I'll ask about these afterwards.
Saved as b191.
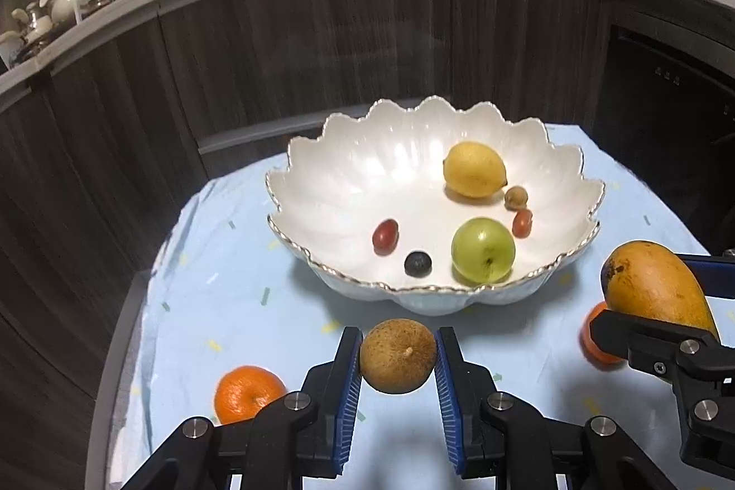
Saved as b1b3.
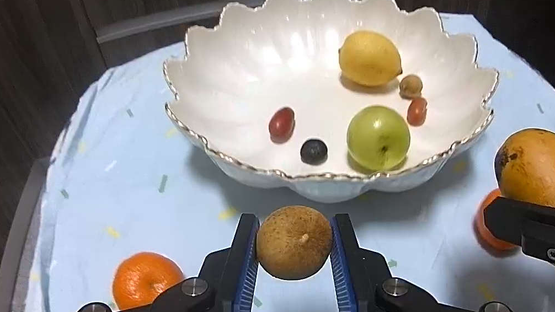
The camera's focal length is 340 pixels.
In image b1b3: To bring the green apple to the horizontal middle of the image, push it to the left.
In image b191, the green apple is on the right.
